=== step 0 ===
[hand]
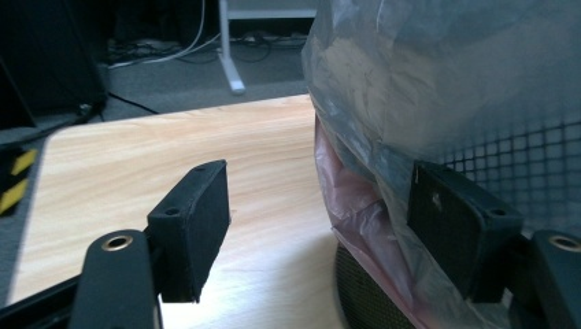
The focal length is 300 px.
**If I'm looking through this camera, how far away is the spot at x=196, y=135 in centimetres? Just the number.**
36.5

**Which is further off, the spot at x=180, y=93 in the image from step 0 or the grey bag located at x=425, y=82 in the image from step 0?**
spot at x=180, y=93 in the image from step 0

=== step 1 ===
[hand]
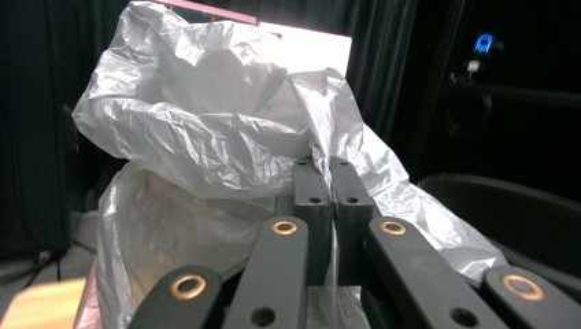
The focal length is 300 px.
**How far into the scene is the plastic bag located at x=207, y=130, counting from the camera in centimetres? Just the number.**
12.6

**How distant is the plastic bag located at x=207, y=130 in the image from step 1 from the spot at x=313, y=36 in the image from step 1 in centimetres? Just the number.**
188.8

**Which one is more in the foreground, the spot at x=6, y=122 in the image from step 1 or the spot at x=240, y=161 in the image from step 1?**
spot at x=240, y=161 in the image from step 1

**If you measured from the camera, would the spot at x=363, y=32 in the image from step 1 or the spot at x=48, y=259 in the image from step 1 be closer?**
spot at x=48, y=259 in the image from step 1

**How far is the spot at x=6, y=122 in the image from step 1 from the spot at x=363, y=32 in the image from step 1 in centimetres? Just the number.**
216.5

